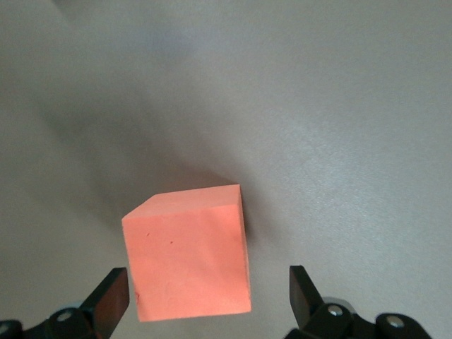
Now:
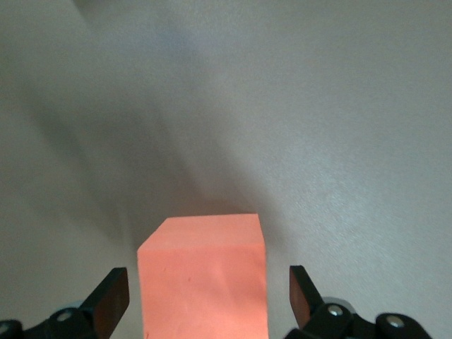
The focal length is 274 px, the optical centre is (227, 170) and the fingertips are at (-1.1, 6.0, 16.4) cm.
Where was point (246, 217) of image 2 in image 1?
[227, 187]
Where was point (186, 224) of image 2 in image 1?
[171, 198]
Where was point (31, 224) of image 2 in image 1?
[32, 213]
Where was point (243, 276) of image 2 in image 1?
[221, 239]
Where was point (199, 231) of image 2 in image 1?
[182, 201]
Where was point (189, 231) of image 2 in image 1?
[173, 202]
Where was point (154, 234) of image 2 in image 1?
[140, 206]
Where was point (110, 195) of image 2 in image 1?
[104, 180]
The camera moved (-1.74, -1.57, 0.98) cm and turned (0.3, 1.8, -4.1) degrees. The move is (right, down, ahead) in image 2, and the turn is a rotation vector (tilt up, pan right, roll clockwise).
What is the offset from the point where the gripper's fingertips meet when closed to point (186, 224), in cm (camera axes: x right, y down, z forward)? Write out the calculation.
Match in image 1: (171, 198)
Lens distortion: small
Without the rotation = (171, 198) rotated by (-0.3, -1.8, 4.1) degrees = (160, 195)
Disparity in y = 195 - 224 = -29 px
Pixels from centre = 195 - 170 = 25 px
Depth = (focal length * move down - pixels from centre * move ahead) / disparity = (274 * (-1.57) - 25 * 0.98) / (-29) = (-430.18 - 24.5) / (-29) = -454.68 / (-29) = 15.7 cm
Right of the camera = (x - centre x) * depth / focal length = (186 - 227) * 15.7 / 274 = -2.3 cm
Down from the camera = (y - centre y) * depth / focal length = (224 - 170) * 15.7 / 274 = 3.1 cm
From the fingertips = (right, down, depth) - fingertips = (-2.3, 3.1, 15.7) - (-1.1, 6.0, 16.4) = (-1.2, -2.9, -0.7) cm
Would the fingertips close on that exact spot? no
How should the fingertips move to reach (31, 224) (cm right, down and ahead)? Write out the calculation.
Match in image 1: (32, 213)
Lens distortion: small
Without the rotation = (32, 213) rotated by (-0.3, -1.8, 4.1) degrees = (16, 201)
Disparity in y = 201 - 224 = -23 px
Pixels from centre = 201 - 170 = 31 px
Depth = (focal length * move down - pixels from centre * move ahead) / disparity = (274 * (-1.57) - 31 * 0.98) / (-23) = (-430.18 - 30.38) / (-23) = -460.56 / (-23) = 20.0 cm
Right of the camera: about -14.5 cm
Down from the camera: about 4.0 cm
From the fingertips = (right, down, depth) - fingertips = (-14.5, 4.0, 20.0) - (-1.1, 6.0, 16.4) = (-13.4, -2.0, 3.6) cm
Would the fingertips close on that exact spot? no
